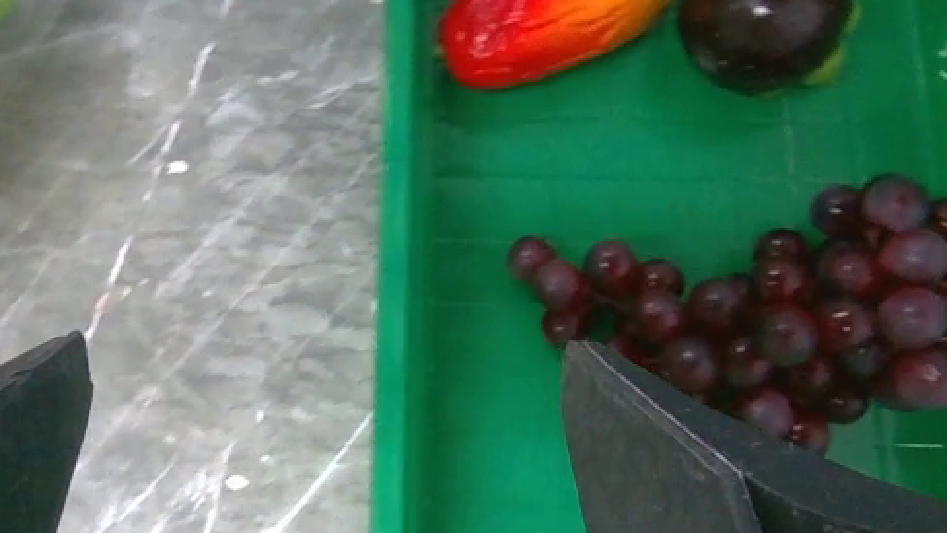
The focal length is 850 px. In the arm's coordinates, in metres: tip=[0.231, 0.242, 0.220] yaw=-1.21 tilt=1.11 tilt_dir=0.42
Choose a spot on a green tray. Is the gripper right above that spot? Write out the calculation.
Green tray: pixel (619, 150)
Where the gripper would land: (390, 408)
Error right in the image ≈ 0.095 m
Error up in the image ≈ 0.114 m
Image right, in the arm's axes = (cos(yaw), sin(yaw)) = (cos(-1.21), sin(-1.21)) = (0.353, -0.936)
Image up, in the arm's axes = (-sin(yaw), cos(yaw)) = (0.936, 0.353)
Move = error right * image right + error up * image up = 0.095 * (0.353, -0.936) + 0.114 * (0.936, 0.353) = (0.140, -0.049) m
Target = tip + move = (0.231, 0.242) + (0.140, -0.049) = (0.371, 0.193) m
Length of the move = sqrt(0.140^2 + (-0.049)^2) = 0.148 m
Lined up (within 0.02 m)? 0.148 >= 0.02, so no
